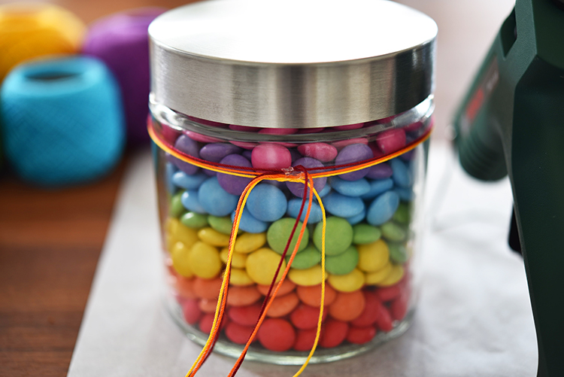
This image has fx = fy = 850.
(1) I'd like the distance from the camera to the yellow candy @ x=264, y=266. Use centimetres. Digits only.
Solution: 30.5
(2) Tell me the distance between the camera and the orange candy @ x=316, y=295. Use centimetres. Digits only.
Solution: 31.0
(3) How far apart are the blue candy @ x=350, y=186 and the yellow candy @ x=264, y=266 in real space, point to point in centimetres? Digits only.
Solution: 4.2
(4) Estimate how far from the lens the green candy @ x=283, y=235 is. Use centimetres. Digits only.
Solution: 30.1
(5) From this vantage point, how far off is the blue candy @ x=350, y=186 in centimetres? Digits only.
Solution: 29.7
(6) What's the camera depth reading for the point at x=393, y=137 in centimetres? Digits only.
Solution: 30.4
(7) Camera-to-pink candy @ x=319, y=151 range in centimetres? Digits only.
Solution: 29.2
